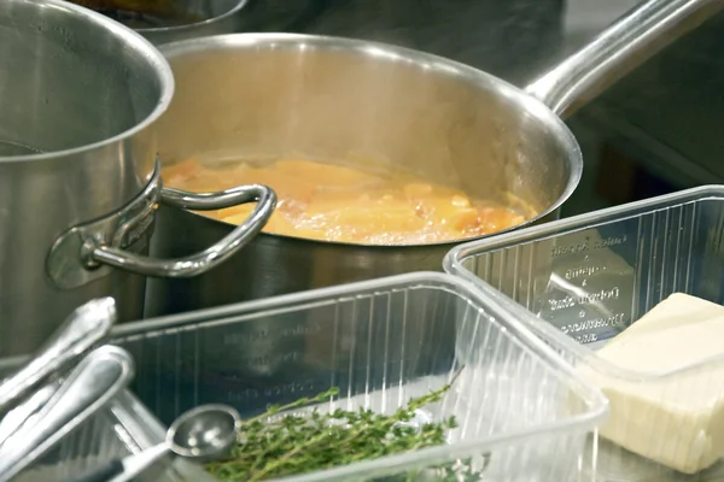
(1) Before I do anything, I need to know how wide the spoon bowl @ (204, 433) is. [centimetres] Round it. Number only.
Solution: 3
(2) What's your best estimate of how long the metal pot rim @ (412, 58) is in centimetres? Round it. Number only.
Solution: 24
